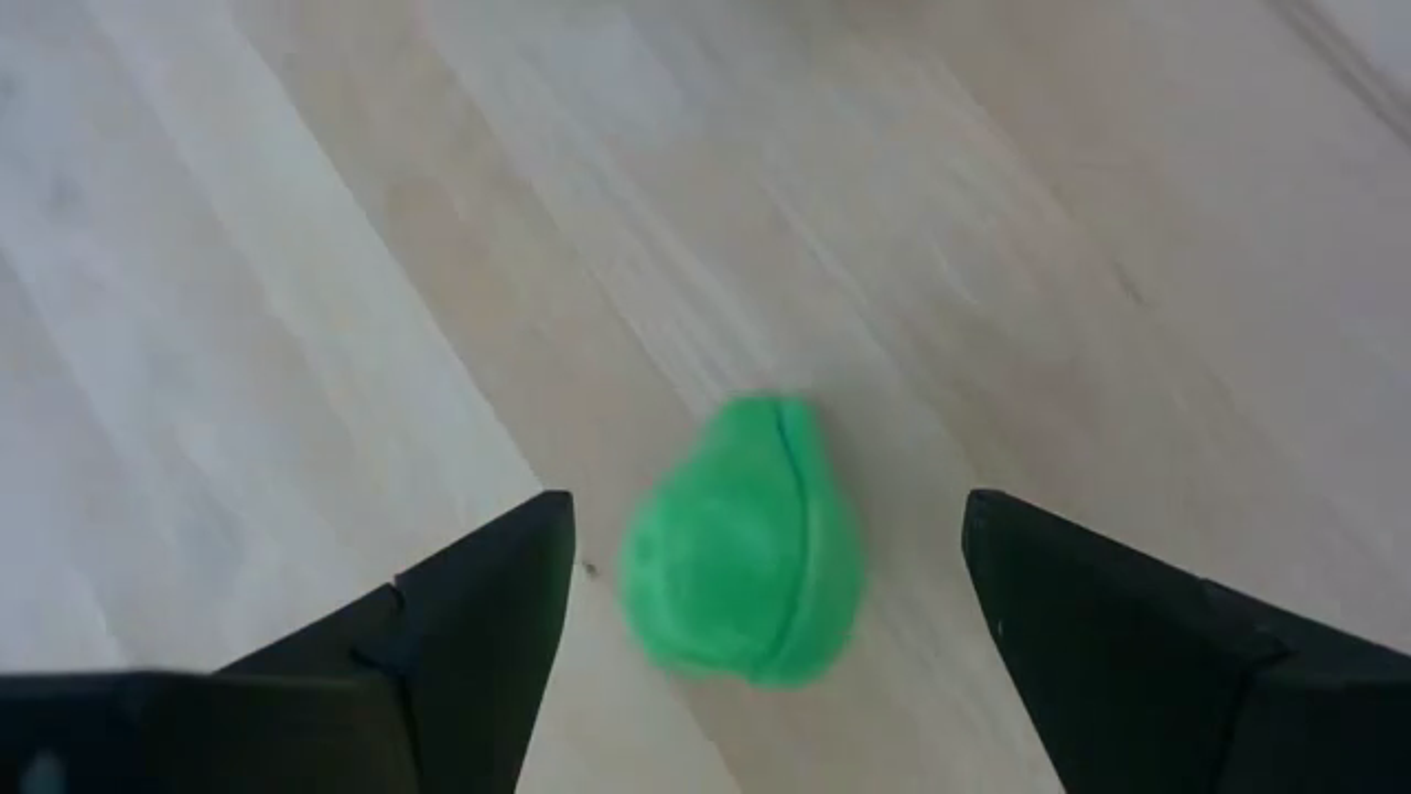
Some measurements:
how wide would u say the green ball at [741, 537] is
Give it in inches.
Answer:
Maybe 1.8 in.
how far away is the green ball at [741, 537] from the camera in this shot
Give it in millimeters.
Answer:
130 mm or so.
